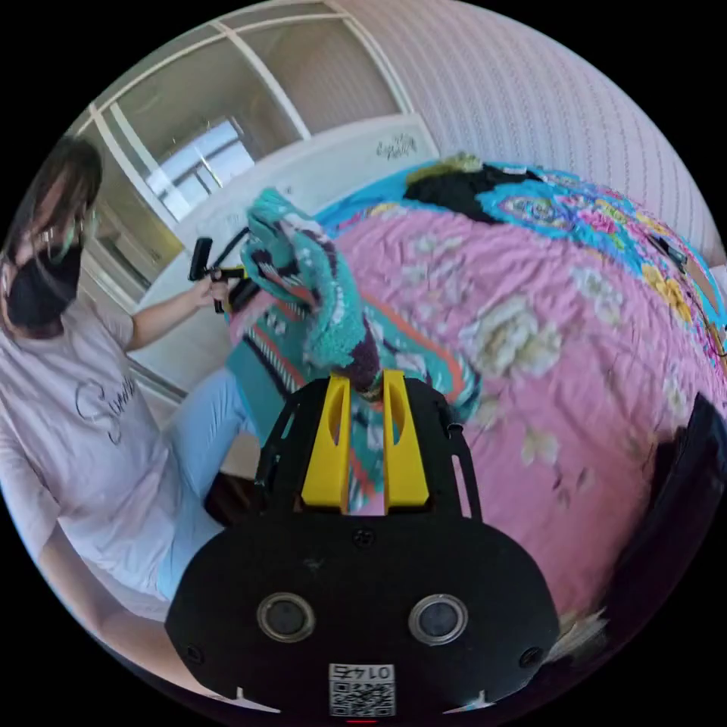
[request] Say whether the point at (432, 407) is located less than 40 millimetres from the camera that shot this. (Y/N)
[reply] N
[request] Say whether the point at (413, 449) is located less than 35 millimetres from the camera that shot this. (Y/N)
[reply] N
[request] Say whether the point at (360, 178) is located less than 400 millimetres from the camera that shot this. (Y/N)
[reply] N
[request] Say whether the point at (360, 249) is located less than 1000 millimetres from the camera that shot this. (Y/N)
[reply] Y
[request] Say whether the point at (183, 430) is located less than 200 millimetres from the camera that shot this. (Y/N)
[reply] N
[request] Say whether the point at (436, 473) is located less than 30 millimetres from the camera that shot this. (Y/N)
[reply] N
